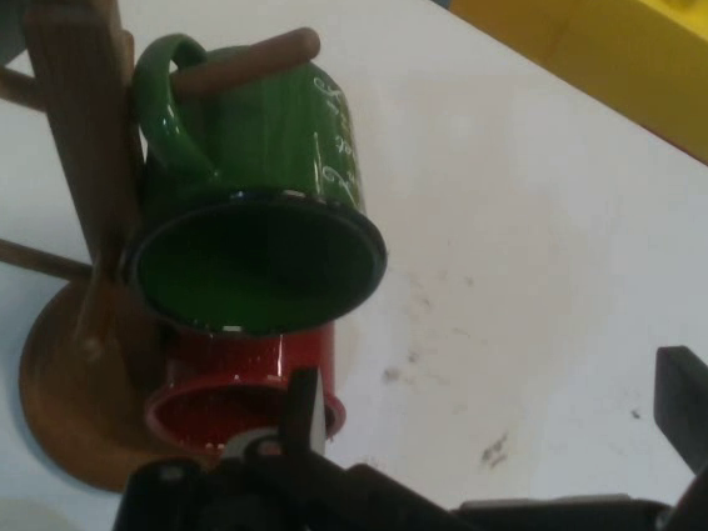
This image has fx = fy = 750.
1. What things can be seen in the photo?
Two mugs, a wooden mug stand, a white surface, a yellow object and parts of the gripper.
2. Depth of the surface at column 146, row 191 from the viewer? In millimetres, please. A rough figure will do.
255 mm
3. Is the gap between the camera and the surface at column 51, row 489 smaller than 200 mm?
No
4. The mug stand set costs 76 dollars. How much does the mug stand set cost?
The mug stand set costs 76 dollars.
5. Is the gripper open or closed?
The gripper is open.
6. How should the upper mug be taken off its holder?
Slide its handle gently off the peg.
